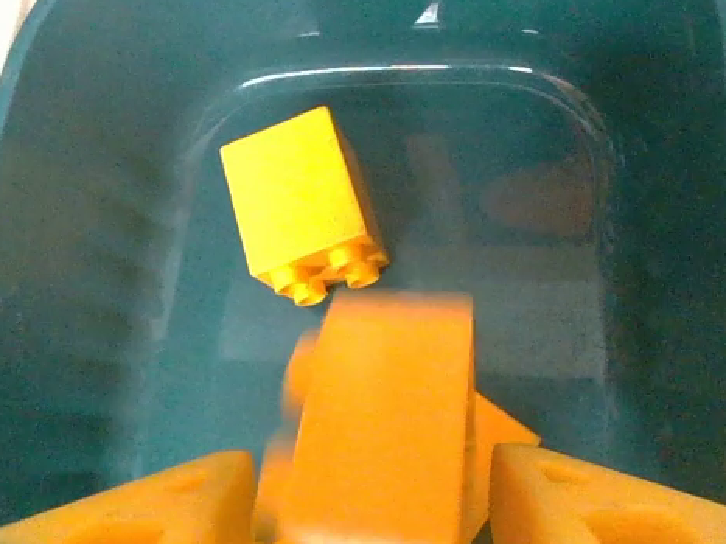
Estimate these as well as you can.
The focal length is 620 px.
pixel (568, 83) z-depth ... 6.9 inches
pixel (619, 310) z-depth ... 6.3 inches
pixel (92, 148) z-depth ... 6.7 inches
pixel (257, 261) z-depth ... 6.1 inches
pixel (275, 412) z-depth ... 7.0 inches
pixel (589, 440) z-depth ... 6.2 inches
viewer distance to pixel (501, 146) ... 7.1 inches
